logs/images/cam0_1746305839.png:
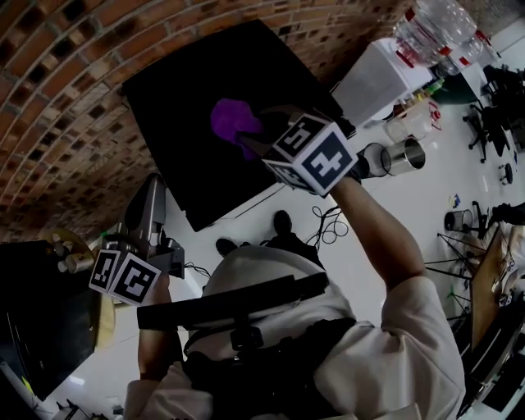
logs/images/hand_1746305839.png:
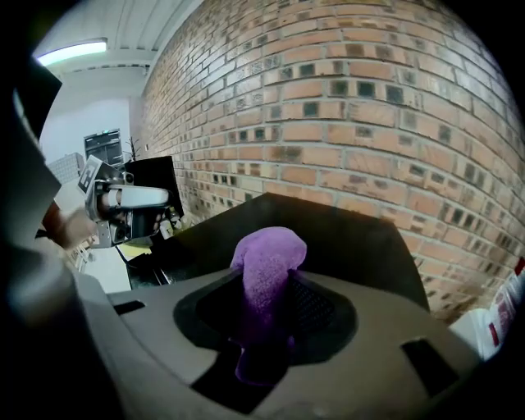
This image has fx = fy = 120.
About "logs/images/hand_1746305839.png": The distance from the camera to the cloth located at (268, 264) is 8.5 centimeters.
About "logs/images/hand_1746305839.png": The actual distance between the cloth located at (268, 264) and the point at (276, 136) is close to 37.5 centimeters.
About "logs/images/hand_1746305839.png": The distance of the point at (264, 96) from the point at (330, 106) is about 21.1 centimeters.
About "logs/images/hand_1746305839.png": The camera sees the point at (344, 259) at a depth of 16.0 centimeters.
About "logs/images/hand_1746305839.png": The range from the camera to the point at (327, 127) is 26.6 centimeters.
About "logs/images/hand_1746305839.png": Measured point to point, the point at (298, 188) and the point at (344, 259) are 25.6 centimeters apart.
